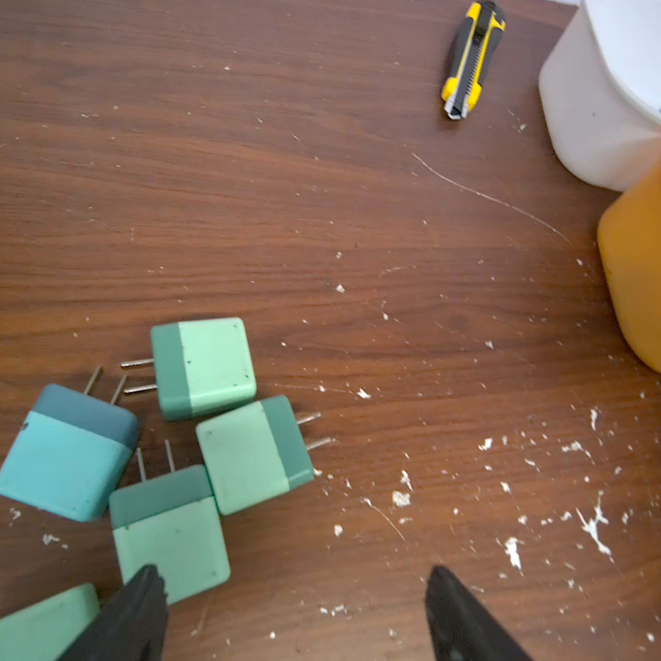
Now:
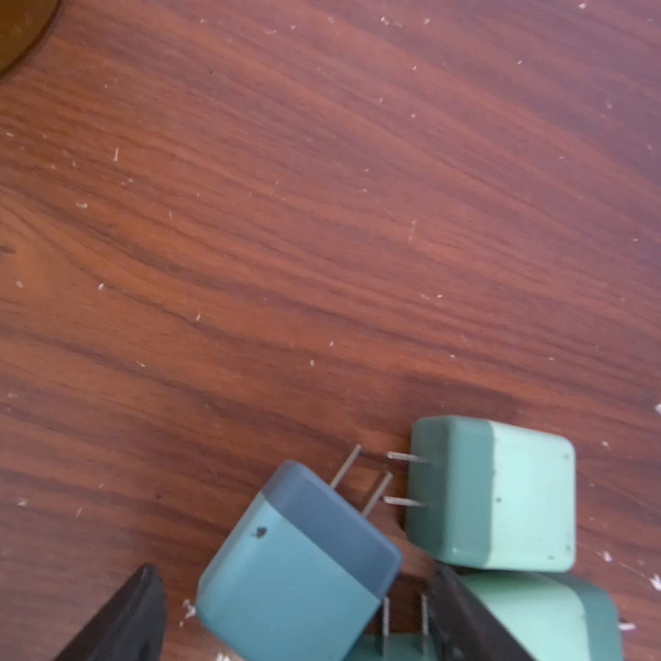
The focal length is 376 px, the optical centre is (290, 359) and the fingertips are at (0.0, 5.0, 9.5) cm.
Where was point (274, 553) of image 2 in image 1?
[37, 435]
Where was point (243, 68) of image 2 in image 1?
out of view
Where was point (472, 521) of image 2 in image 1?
[174, 380]
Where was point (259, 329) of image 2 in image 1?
[31, 325]
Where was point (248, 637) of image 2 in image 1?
[29, 490]
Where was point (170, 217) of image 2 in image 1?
out of view
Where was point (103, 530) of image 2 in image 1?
out of view
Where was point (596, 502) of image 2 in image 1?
[306, 358]
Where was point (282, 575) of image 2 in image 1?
[45, 446]
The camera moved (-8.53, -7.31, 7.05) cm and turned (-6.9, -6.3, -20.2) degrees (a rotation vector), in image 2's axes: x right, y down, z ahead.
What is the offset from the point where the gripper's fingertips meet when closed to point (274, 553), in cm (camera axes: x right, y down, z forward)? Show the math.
Same point in image 1: (37, 435)
Lens distortion: small
Corrected for the turn = (37, 435) rotated by (6.9, 6.3, 20.2) degrees = (91, 308)
Shift in y = 308 - 553 = -245 px
Pixels from centre = 308 - 359 = -51 px
Depth = (focal length * move down - pixels from centre * move ahead) / shift = (376 * (-7.31) - (-51) * 7.05) / (-245) = (-2748.56 - (-359.55)) / (-245) = -2389.01 / (-245) = 9.8 cm
Right of the camera ≈ -0.4 cm
Down from the camera ≈ 4.7 cm
From the fingertips = (right, down, depth) - fingertips = (-0.4, 4.7, 9.8) - (0.0, 5.0, 9.5) = (-0.4, -0.3, 0.3) cm
Is that point where the fingertips would close? yes
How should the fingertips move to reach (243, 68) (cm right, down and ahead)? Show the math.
Same point in image 1: out of view, so can't triangulate
Depth by eye ≈ 15.2 cm
Right of the camera ≈ -1.9 cm
Down from the camera ≈ -11.1 cm
From the fingertips = (right, down, depth) - fingertips = (-1.9, -11.1, 15.2) - (0.0, 5.0, 9.5) = (-1.9, -16.1, 5.7) cm
Is that point where the fingertips would close? no
